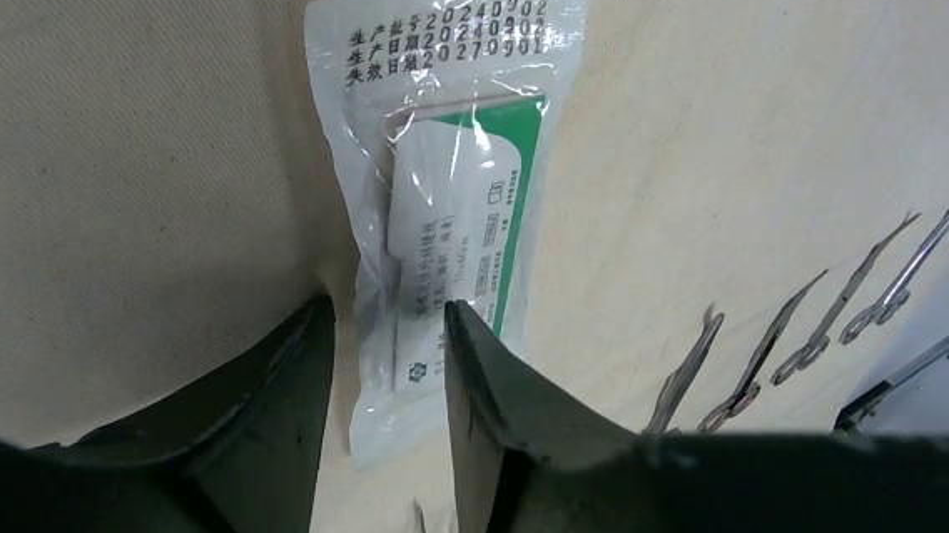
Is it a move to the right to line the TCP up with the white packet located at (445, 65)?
yes
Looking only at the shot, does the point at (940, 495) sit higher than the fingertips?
No.
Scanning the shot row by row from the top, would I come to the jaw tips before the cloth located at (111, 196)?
No.
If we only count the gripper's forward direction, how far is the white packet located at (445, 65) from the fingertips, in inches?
0.9 inches forward.
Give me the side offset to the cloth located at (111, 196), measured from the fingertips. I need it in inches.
Something like 1.7 inches to the left.
